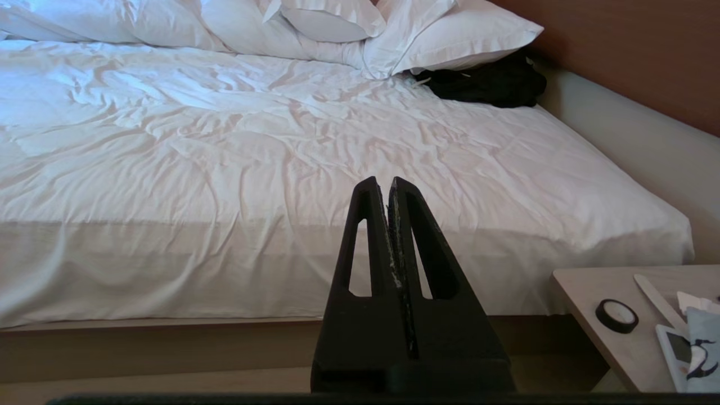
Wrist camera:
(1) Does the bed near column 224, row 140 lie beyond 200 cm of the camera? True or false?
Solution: False
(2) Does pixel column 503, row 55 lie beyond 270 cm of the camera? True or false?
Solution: False
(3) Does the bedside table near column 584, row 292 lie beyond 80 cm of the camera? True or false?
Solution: False
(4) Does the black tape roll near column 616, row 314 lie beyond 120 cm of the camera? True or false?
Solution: False
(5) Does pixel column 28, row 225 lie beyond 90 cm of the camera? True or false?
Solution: False
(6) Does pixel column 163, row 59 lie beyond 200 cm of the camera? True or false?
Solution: False
